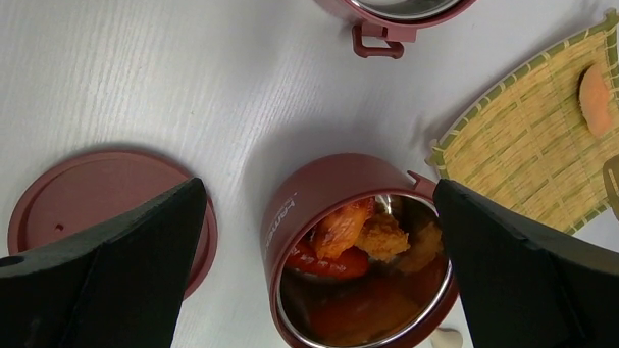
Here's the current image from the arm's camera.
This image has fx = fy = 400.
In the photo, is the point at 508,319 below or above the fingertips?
Below
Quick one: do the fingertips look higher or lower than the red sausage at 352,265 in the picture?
Higher
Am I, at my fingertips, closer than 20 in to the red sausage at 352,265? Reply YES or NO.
YES
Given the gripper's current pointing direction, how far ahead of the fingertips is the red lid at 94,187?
77 mm
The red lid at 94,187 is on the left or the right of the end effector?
Left
